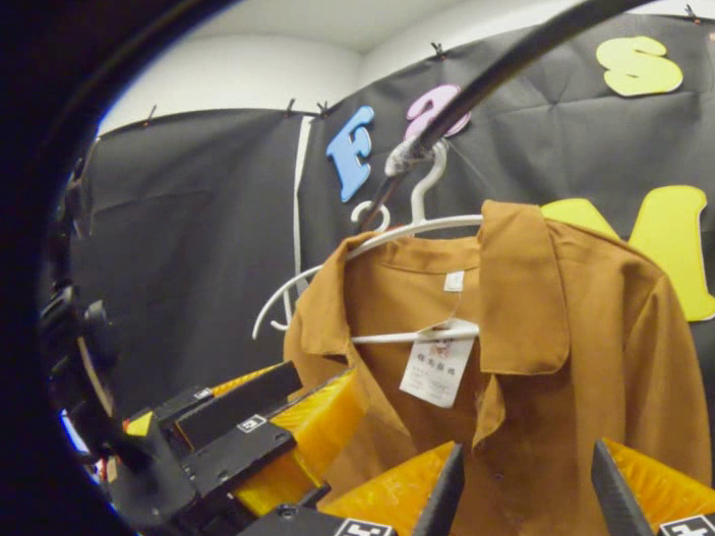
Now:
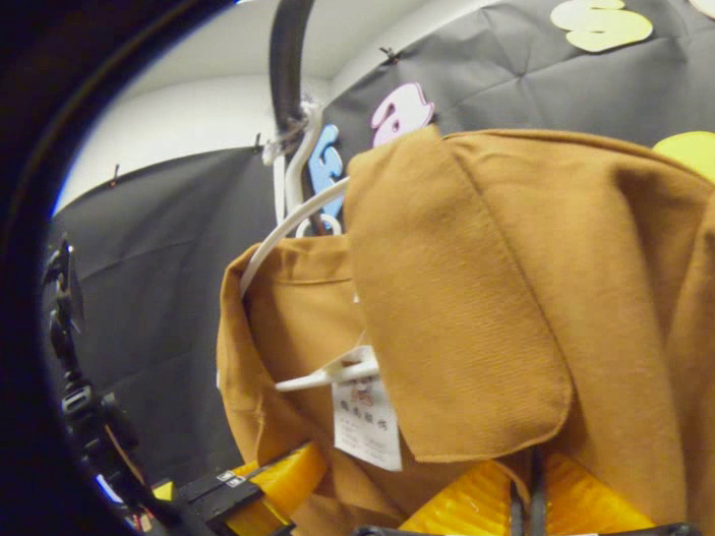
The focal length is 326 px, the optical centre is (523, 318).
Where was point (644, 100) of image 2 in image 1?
[652, 150]
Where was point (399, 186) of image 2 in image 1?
[515, 245]
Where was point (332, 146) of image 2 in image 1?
[363, 127]
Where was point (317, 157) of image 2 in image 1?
[347, 133]
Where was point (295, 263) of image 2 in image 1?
[396, 253]
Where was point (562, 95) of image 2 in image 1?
[585, 131]
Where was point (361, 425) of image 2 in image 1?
[431, 372]
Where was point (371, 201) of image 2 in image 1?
[497, 248]
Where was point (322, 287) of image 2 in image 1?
[417, 274]
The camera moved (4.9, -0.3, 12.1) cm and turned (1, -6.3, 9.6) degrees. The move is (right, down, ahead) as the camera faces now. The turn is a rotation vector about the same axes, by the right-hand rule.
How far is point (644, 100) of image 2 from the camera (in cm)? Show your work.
Match in image 1: (652, 150)
Lens distortion: too large to triangulate
Estimated depth ≈ 41.6 cm
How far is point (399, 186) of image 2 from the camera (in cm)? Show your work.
Match in image 1: (515, 245)
Lens distortion: too large to triangulate
Estimated depth ≈ 9.2 cm
